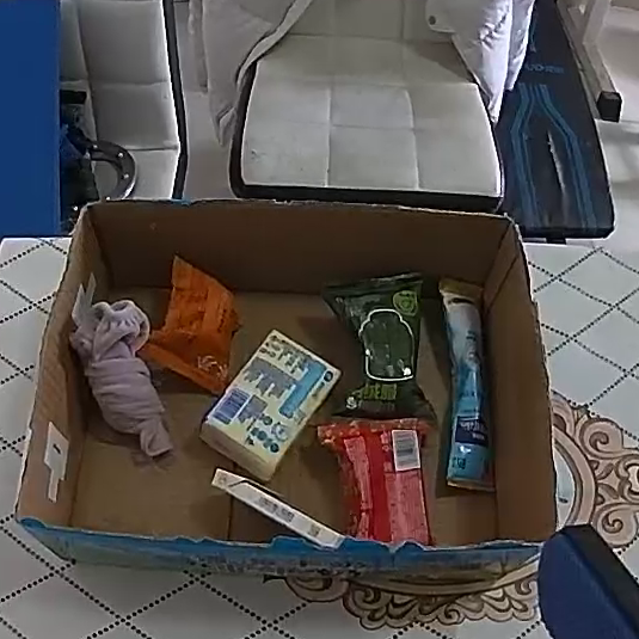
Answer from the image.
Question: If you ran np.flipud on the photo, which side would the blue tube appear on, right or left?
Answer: right

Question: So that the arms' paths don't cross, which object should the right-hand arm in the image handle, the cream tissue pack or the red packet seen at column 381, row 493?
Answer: the red packet

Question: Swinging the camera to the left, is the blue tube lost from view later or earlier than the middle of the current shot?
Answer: earlier

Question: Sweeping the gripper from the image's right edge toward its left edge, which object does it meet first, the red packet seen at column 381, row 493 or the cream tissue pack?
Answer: the red packet

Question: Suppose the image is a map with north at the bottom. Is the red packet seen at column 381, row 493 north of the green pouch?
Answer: yes

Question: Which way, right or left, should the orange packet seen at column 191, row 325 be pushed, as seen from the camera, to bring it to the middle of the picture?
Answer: right

